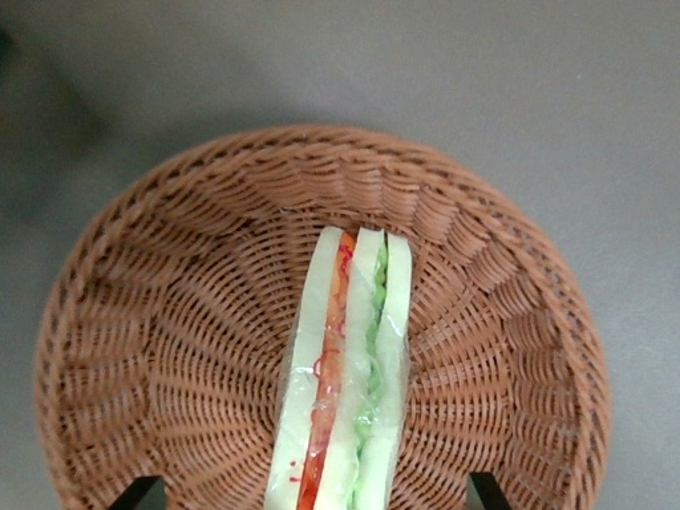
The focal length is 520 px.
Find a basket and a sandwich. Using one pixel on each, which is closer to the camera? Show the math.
Basket: at (145, 323), depth: about 29.3 cm
Sandwich: at (343, 375), depth: about 21.8 cm
Compare the depths: 21.8 < 29.3
Answer: sandwich
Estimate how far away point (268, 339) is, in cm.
29.4
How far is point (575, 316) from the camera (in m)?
0.238
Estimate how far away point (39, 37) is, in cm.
28.3
